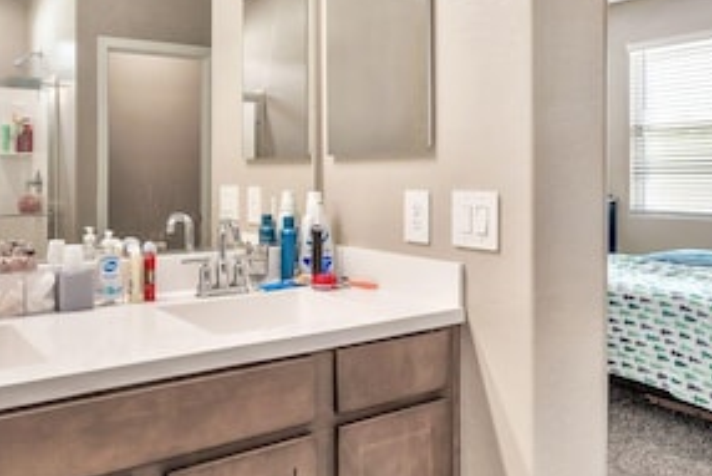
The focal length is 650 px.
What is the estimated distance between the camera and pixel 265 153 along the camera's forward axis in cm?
197

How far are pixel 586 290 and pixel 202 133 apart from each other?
1.09 metres

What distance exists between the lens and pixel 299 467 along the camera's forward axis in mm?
1335

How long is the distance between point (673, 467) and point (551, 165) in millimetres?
2039

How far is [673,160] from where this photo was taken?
5.70 metres

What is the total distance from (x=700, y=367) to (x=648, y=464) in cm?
56

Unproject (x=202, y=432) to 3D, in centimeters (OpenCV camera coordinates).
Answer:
(-28, 35, 119)

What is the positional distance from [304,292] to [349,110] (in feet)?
1.77

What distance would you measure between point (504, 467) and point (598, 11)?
1.03 m

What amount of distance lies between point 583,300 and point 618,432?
2074mm

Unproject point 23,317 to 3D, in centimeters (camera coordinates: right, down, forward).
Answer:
(-75, 18, 140)

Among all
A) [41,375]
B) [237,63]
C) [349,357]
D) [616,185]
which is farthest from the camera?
[616,185]

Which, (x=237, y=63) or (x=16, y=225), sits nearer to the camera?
(x=16, y=225)

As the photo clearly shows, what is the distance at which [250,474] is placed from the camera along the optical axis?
1258 millimetres

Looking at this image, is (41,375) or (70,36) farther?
(70,36)

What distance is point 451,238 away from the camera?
1629 mm

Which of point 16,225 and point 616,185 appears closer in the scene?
point 16,225

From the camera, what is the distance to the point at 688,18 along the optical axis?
5462 mm

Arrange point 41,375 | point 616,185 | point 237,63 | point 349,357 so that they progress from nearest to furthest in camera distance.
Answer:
1. point 41,375
2. point 349,357
3. point 237,63
4. point 616,185

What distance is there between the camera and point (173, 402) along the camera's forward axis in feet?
3.73

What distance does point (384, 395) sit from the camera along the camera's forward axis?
1487 mm

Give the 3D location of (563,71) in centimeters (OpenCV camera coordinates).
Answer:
(44, -37, 145)

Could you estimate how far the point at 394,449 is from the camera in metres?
1.51
